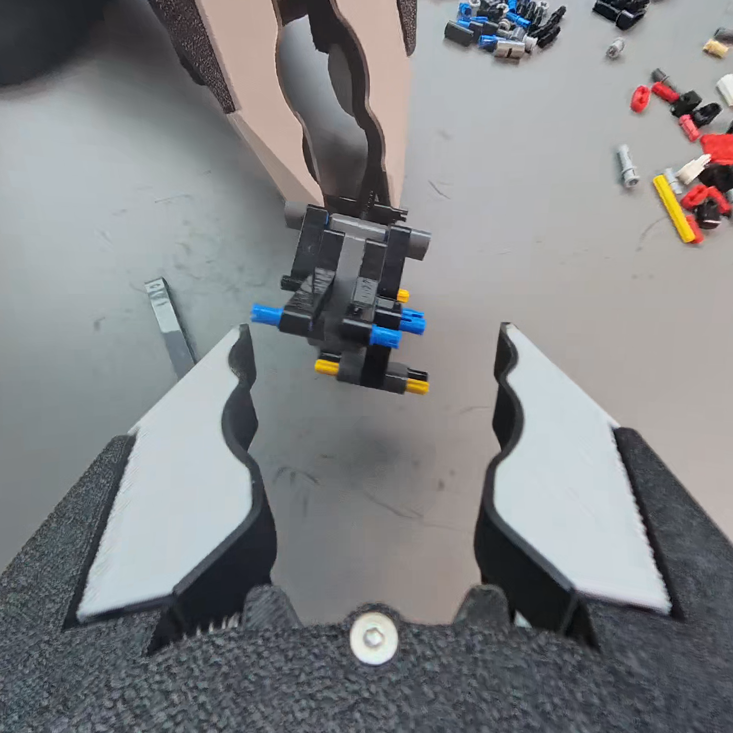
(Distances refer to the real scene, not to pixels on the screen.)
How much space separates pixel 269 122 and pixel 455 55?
15.0cm

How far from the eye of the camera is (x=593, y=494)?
0.07 m

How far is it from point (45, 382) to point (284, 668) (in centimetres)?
18.2

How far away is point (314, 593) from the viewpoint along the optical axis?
6.31 inches

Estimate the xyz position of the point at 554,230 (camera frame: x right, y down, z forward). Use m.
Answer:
(0.095, -0.069, 0.211)

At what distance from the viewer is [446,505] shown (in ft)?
0.56

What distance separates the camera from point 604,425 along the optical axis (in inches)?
3.52

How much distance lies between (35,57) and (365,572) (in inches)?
11.63

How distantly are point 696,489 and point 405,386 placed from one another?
0.14 meters

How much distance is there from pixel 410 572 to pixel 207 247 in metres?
0.17

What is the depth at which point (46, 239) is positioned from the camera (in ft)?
0.65

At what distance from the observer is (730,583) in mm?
60

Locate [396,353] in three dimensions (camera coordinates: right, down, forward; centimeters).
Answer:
(1.4, -0.6, 18.9)

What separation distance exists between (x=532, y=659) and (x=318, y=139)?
23.5cm

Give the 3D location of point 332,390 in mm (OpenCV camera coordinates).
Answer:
(-15, 10, 184)

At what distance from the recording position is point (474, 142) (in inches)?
8.84

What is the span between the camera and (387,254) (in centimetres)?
15.6

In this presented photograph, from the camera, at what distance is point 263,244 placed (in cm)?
20.2
